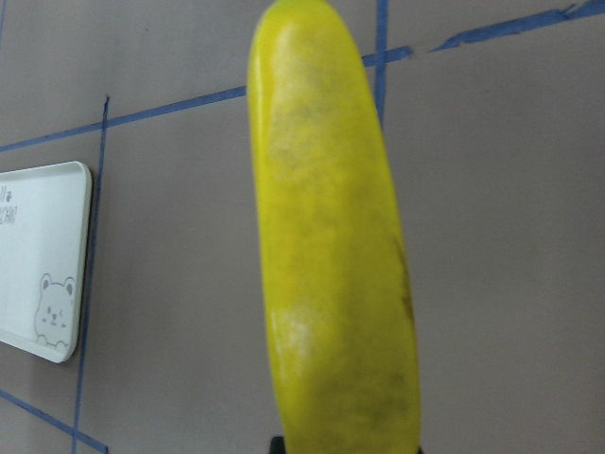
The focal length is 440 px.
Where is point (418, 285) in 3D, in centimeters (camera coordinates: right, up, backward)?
(8.3, -4.3, -31.7)

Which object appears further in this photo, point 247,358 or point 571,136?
point 247,358

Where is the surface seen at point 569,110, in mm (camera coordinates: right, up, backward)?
(166, 72, -272)

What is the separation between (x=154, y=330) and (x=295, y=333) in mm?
411

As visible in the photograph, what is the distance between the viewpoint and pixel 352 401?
11.0cm

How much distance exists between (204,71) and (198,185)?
0.412 feet

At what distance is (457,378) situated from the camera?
29.5cm

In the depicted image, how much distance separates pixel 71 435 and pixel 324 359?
585 millimetres

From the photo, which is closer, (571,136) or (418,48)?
(571,136)

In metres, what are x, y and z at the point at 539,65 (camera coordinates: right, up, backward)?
(0.154, 0.104, -0.284)

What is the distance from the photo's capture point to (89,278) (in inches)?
22.26

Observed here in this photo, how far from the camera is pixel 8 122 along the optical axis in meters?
0.762

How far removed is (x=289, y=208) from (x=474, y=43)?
0.260 metres

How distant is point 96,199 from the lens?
573mm

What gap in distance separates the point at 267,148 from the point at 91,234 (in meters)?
0.524

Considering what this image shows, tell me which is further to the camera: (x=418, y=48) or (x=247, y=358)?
(x=247, y=358)

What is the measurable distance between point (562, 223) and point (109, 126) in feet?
1.741

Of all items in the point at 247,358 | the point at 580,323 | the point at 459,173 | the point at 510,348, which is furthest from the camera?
the point at 247,358

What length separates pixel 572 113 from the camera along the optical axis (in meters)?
0.271

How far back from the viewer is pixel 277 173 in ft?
0.396

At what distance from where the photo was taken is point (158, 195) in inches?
19.64

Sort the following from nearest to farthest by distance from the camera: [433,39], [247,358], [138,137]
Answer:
[433,39], [247,358], [138,137]

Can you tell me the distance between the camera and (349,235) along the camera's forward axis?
114 mm
